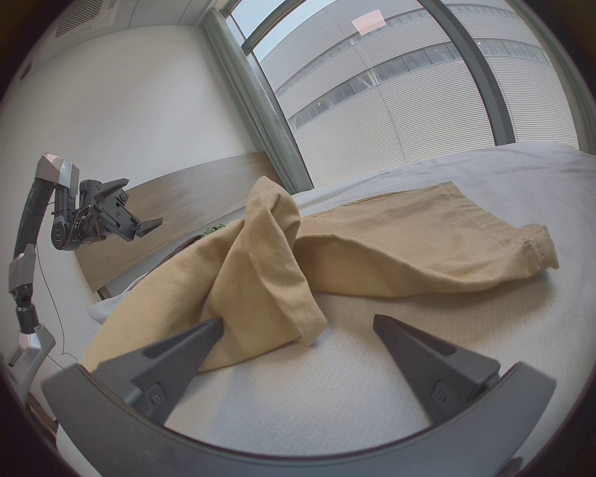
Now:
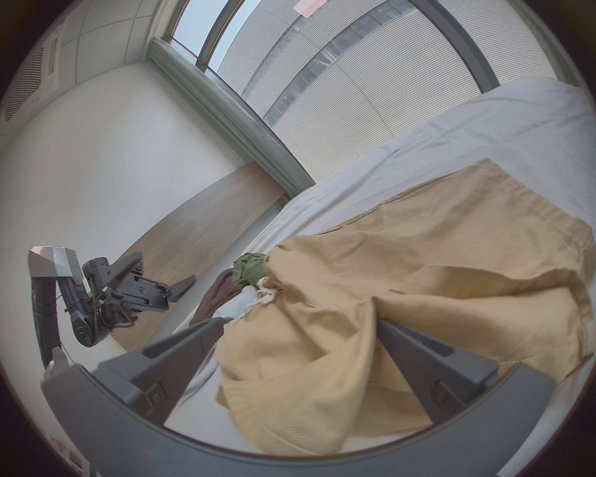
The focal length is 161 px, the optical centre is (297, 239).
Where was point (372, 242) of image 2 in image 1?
[307, 225]
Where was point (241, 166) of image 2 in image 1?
[250, 152]
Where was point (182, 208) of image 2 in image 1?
[183, 172]
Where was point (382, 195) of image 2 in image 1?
[348, 201]
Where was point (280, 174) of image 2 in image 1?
[284, 170]
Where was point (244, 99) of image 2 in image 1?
[275, 93]
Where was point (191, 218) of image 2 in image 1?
[188, 184]
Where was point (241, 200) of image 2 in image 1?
[240, 183]
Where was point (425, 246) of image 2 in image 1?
[343, 232]
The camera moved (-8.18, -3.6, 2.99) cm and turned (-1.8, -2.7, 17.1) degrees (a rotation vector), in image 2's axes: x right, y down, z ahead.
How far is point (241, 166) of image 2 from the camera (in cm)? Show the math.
Match in image 1: (250, 152)
Lens distortion: too large to triangulate
Depth by eye ≈ 122.1 cm
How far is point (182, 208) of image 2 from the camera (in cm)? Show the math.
Match in image 1: (183, 172)
Lens distortion: too large to triangulate
Depth by eye ≈ 83.8 cm
